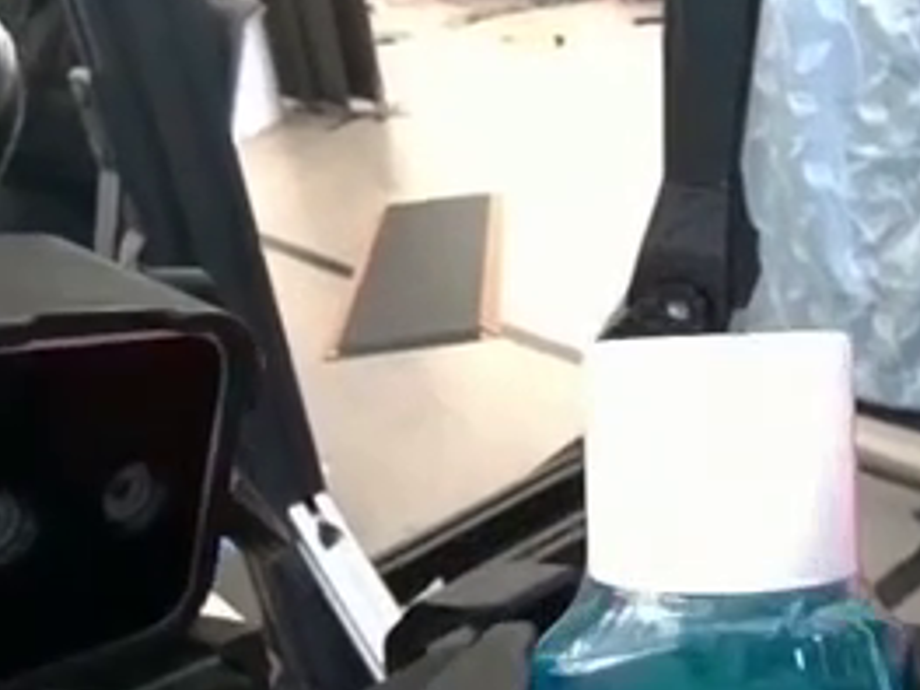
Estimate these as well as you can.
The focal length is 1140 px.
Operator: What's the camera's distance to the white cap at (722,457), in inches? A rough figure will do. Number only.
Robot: 4
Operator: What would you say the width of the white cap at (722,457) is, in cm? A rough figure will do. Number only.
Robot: 2
